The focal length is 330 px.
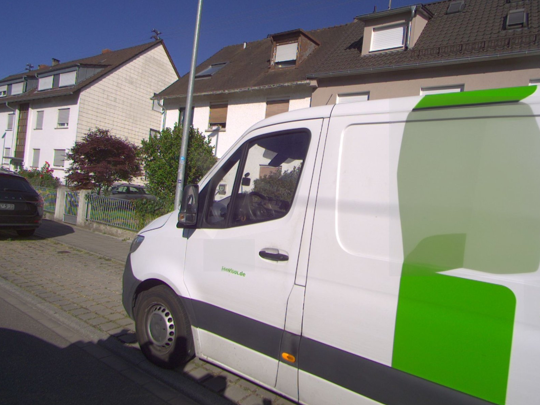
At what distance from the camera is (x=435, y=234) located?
176cm

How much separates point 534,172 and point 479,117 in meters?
0.37

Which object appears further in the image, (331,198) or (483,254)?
(331,198)

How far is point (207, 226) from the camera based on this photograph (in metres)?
2.70

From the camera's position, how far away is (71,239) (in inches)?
333

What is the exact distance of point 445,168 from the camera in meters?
1.77

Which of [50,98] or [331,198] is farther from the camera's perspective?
[50,98]

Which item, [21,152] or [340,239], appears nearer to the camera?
[340,239]

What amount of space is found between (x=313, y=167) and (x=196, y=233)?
113 cm

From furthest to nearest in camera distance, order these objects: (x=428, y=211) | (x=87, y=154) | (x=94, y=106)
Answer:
(x=94, y=106)
(x=87, y=154)
(x=428, y=211)

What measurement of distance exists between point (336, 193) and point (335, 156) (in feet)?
0.78

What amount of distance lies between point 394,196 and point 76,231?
10158 mm

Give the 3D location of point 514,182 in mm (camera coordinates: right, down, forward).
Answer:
(1208, -96, 1600)

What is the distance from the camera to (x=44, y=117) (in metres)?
25.5

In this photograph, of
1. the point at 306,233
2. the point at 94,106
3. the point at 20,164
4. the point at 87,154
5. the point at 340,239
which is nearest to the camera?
the point at 340,239

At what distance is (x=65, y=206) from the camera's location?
11.4 metres

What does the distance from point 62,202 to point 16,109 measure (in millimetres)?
22773

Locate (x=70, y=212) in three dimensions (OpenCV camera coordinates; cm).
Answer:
(-650, 31, 1128)

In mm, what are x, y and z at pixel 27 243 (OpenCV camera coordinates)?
(-5341, 882, 7646)

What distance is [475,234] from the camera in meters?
1.67

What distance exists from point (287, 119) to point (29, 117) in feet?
102

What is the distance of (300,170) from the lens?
2.30 m

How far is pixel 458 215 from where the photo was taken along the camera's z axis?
171 centimetres
